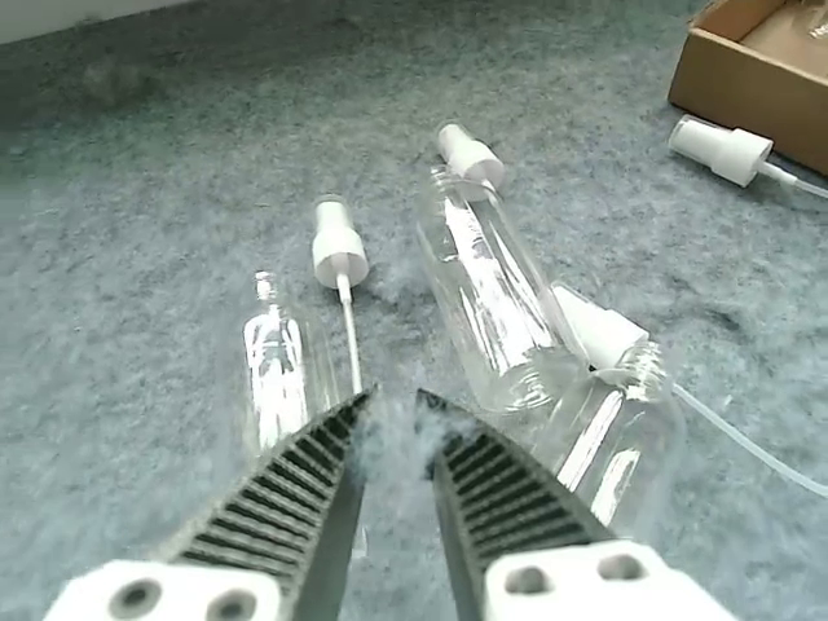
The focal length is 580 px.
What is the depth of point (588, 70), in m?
0.337
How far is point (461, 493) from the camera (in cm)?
10.0
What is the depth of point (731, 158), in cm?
27.3
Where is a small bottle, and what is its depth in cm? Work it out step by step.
Position in the image: (291, 374)
Edges: (248, 363), (331, 360)
Apparent size = √((331 - 248)² + (363 - 360)²) = 83 px
Physical size ≈ 3.4 cm
Depth = focal length × physical size / apparent size = 580 × 3.4 / 83 = 23.8 cm
